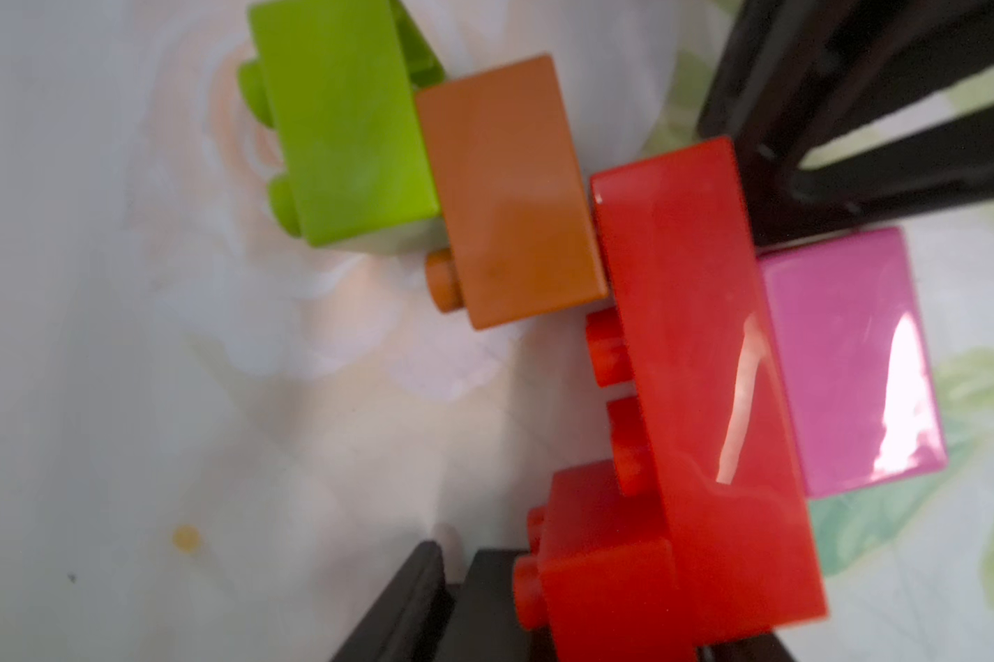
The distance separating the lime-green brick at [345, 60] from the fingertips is 9.4 centimeters.
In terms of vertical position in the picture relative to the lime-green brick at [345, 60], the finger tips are further down.
